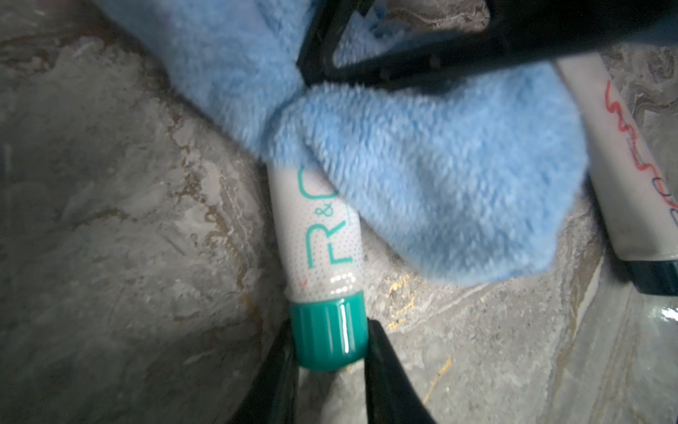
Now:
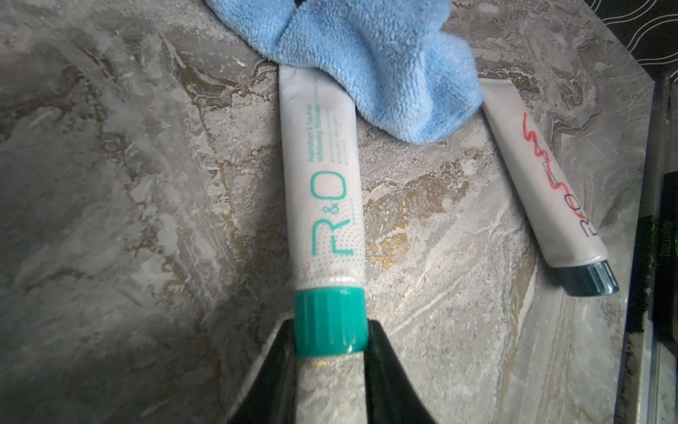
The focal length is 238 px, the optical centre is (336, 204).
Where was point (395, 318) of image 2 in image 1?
[443, 297]
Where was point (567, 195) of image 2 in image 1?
[655, 179]
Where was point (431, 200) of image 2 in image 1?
hidden
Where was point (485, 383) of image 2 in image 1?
[536, 375]
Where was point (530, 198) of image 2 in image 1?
[606, 179]
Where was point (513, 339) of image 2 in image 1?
[571, 333]
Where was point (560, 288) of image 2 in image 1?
[629, 284]
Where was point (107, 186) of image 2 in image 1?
[151, 126]
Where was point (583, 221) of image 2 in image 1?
[673, 209]
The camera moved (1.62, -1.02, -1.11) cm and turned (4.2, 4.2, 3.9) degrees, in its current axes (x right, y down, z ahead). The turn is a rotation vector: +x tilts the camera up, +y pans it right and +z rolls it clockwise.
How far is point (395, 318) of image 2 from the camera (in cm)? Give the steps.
Match in image 1: (443, 297)
Lens distortion: small, but non-square pixels can throw off triangulation
Depth: about 13.1 cm
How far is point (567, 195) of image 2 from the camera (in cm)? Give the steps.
Match in image 1: (655, 179)
Lens distortion: small
With the camera's turn undone = (655, 179) rotated by (-4.2, -4.2, -3.9) degrees = (607, 179)
Shift in x = 607 - 567 = 40 px
Pixels from centre = 607 - 336 = 271 px
Depth = (focal length * move right - pixels from centre * move ahead) / shift = (238 * 1.62 - 271 * (-1.11)) / 40 = (385.56 - (-300.81)) / 40 = 686.37 / 40 = 17.2 cm
